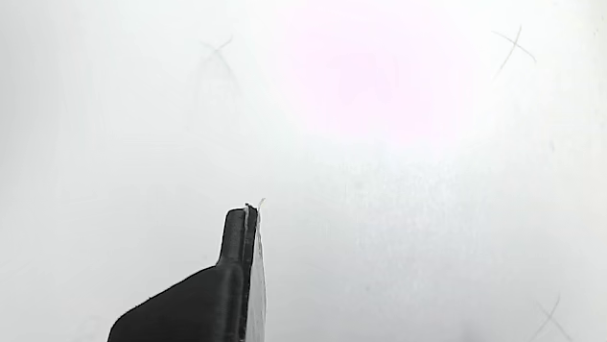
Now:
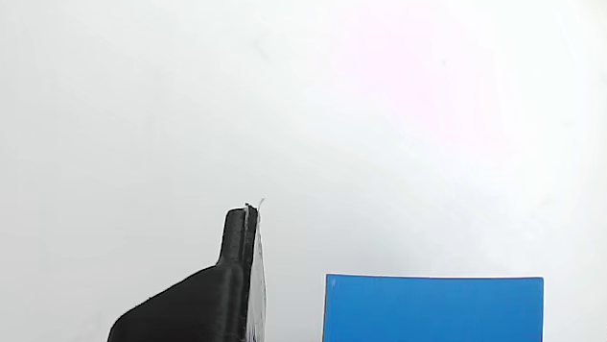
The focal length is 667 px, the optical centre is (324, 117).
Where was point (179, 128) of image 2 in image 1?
out of view
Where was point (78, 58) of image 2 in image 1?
out of view
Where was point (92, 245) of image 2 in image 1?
out of view
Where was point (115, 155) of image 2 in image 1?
out of view
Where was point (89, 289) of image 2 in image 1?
out of view
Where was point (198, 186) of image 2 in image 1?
out of view
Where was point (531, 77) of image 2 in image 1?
out of view
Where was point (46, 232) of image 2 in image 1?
out of view
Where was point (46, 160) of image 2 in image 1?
out of view
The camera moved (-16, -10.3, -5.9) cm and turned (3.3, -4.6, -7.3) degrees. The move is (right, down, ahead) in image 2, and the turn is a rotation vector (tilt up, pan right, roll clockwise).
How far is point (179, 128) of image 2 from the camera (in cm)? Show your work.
In image 1: out of view, so can't triangulate
Depth ≈ 31.5 cm
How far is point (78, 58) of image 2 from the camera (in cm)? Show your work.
In image 1: out of view, so can't triangulate
Depth ≈ 32.9 cm
